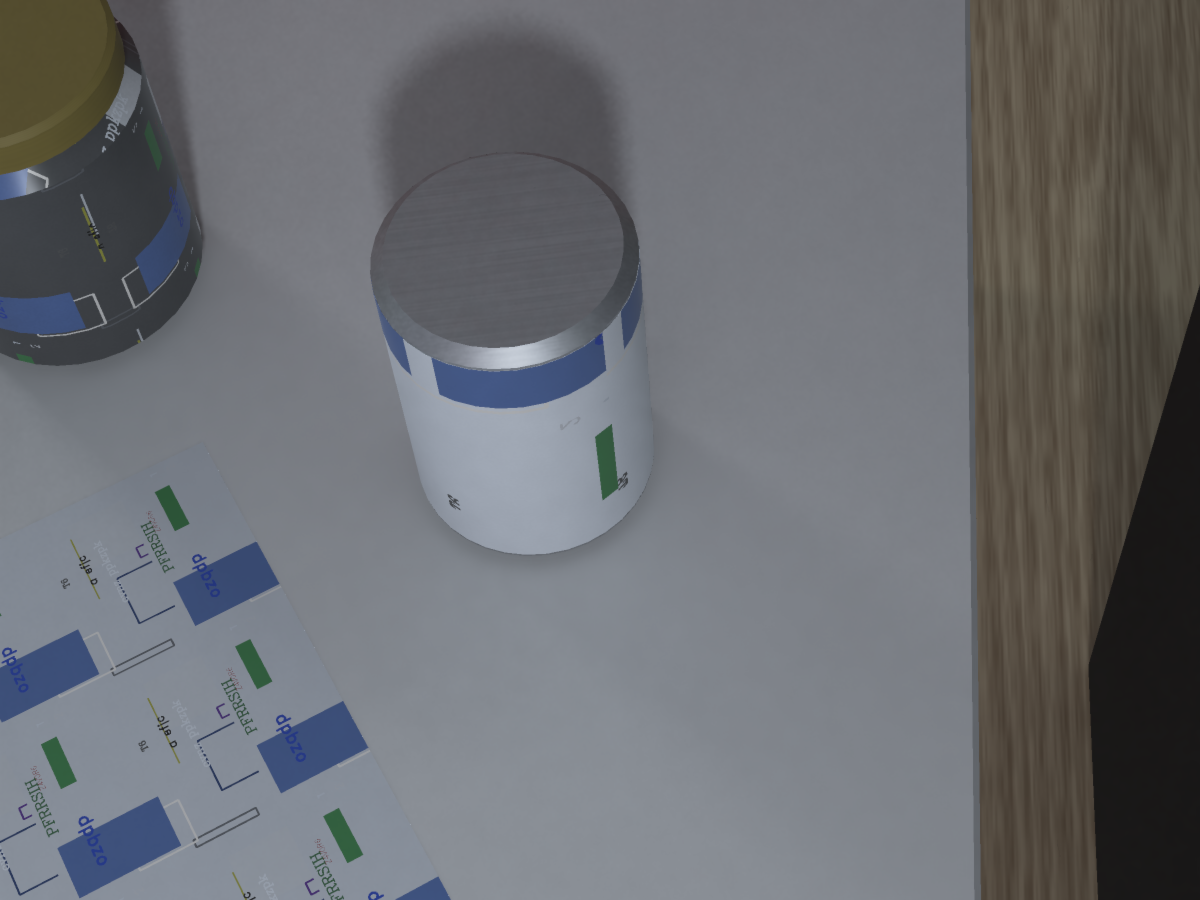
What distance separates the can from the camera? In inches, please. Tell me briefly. By my estimate, the can is 22.7in from the camera.
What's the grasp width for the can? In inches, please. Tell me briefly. Width-wise, the can comes in at 2.8in.
